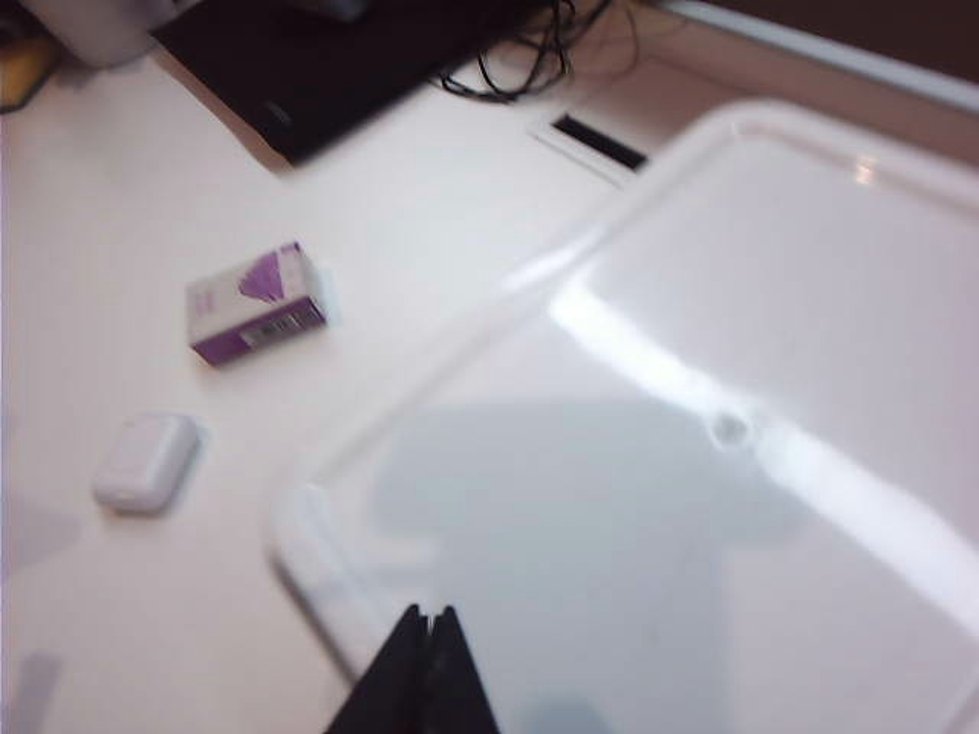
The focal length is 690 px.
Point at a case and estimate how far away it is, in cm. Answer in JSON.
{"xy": [146, 461], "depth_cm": 36.2}
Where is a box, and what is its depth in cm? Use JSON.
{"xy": [254, 302], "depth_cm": 41.0}
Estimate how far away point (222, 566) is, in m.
0.34
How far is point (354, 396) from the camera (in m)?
0.38
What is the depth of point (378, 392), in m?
0.38
